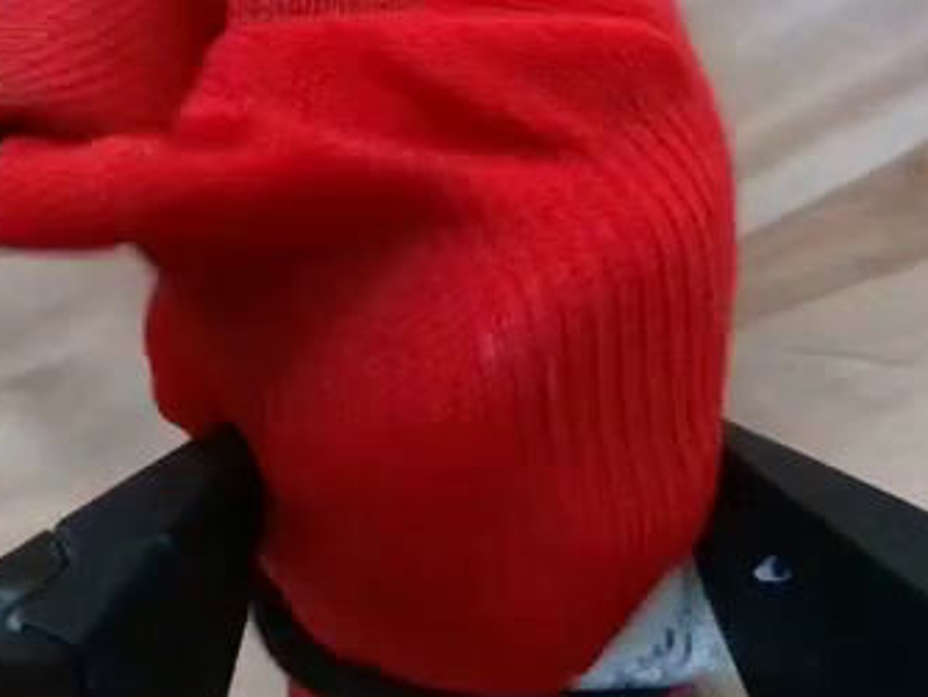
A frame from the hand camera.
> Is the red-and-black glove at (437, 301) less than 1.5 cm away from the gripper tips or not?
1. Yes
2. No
2
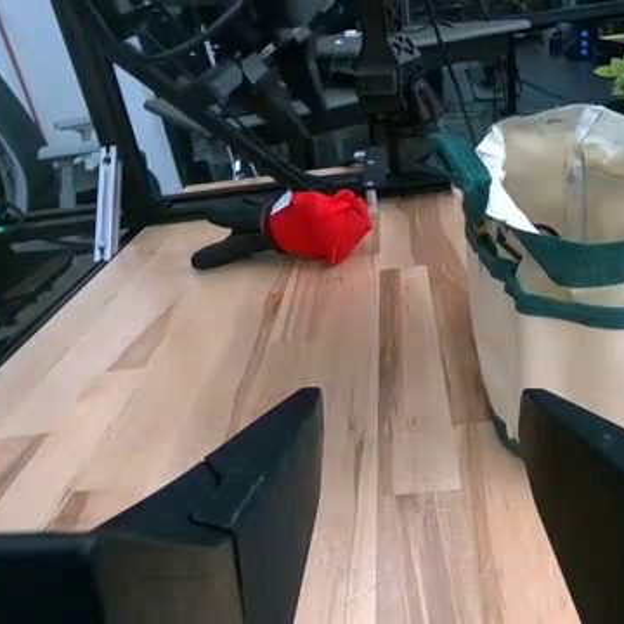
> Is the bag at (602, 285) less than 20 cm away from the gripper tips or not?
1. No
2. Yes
2
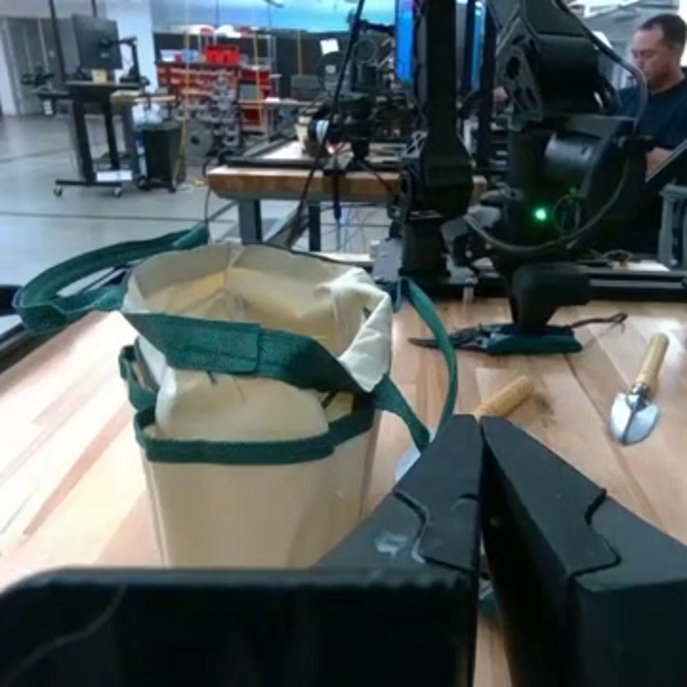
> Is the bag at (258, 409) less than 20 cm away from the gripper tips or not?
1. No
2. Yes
2
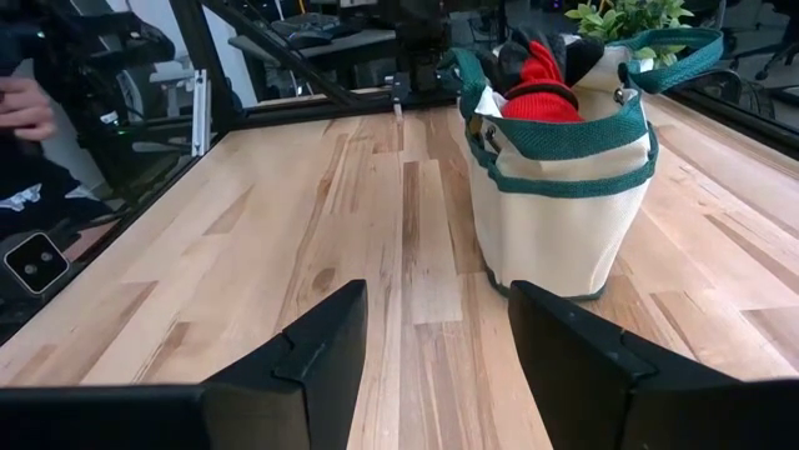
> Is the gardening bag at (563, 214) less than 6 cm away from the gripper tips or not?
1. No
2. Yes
1
